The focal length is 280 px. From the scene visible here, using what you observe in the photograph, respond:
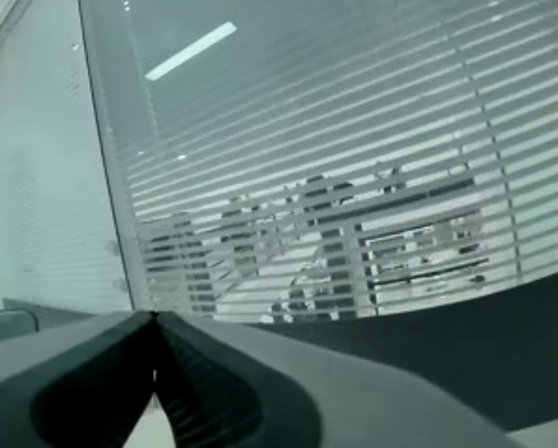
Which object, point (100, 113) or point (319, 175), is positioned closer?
point (319, 175)

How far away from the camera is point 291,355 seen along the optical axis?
8.1cm

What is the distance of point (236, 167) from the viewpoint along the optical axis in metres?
0.49

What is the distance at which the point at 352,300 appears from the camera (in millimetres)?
475

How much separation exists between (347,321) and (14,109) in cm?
125.5

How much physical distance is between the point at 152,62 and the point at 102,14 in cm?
27.6

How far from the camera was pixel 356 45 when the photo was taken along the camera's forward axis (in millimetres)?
407

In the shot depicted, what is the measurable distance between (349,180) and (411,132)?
113mm

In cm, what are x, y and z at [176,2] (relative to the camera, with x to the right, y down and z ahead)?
(-17.9, -46.9, 46.3)

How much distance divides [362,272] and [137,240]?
451 millimetres

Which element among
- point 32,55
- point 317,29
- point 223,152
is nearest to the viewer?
point 317,29

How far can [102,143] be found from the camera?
1.871ft

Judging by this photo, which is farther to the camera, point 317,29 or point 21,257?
point 21,257

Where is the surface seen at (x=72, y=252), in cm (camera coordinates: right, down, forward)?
(-56.8, 10.7, 66.4)

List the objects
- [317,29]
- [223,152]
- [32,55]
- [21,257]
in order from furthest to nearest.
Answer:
[21,257] → [32,55] → [223,152] → [317,29]

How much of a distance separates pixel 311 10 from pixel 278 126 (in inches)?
8.06

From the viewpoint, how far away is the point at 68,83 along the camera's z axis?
58.2 cm

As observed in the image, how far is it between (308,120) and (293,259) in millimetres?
224

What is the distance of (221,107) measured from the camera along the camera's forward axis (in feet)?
1.58

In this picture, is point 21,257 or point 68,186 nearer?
point 68,186

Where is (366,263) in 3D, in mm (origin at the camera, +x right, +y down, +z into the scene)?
(132, 60, 464)

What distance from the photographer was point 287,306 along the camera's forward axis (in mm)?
511

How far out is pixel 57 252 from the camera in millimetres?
691
